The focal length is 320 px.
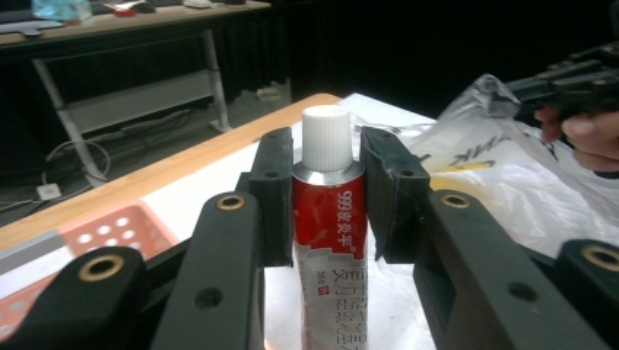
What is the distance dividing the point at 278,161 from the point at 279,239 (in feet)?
0.068

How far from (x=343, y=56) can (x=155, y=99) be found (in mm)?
1028

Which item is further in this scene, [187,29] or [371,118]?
[187,29]

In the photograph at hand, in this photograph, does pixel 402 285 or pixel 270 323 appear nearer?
pixel 270 323

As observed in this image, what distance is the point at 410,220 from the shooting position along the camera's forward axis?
0.256 ft

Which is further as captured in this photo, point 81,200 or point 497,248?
point 81,200

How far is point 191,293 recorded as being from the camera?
0.051m

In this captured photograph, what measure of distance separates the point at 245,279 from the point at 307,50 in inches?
62.28

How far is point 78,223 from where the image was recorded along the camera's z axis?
0.869 ft

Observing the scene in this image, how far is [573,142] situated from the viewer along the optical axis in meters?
0.263

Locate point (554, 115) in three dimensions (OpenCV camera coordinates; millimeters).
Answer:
(203, -50, 261)

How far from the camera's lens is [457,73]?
887 millimetres

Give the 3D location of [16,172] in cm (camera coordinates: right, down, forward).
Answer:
(-132.5, -1.2, 142.1)

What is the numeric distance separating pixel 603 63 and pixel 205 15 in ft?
4.024

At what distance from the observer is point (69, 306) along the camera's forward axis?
0.163ft

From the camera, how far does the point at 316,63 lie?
4.855 feet

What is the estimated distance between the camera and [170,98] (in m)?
1.718
